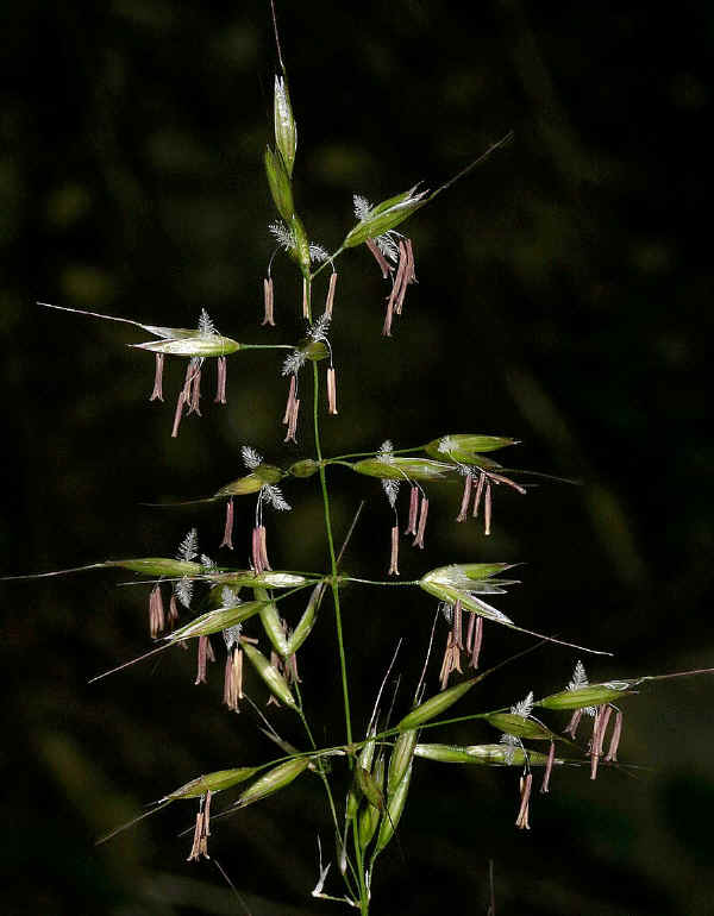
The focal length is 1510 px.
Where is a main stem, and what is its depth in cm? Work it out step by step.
Pixel: (331, 552)
Endpoints: (313, 363), (349, 741)
Apparent size = sqrt((349 - 313)^2 + (741 - 363)^2) = 380 px
Actual size ≈ 3.3 cm
Depth = focal length * actual size / apparent size = 1510 * 3.3 / 380 = 13.1 cm
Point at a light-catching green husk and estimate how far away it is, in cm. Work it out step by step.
Pixel: (482, 754)
Endpoints: (414, 751), (563, 761)
Apparent size = sqrt((563 - 414)^2 + (761 - 751)^2) = 149 px
Actual size ≈ 1.3 cm
Depth = focal length * actual size / apparent size = 1510 * 1.3 / 149 = 13.2 cm
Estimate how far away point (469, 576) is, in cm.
13.1
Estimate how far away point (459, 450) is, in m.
0.128
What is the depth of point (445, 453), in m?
0.128
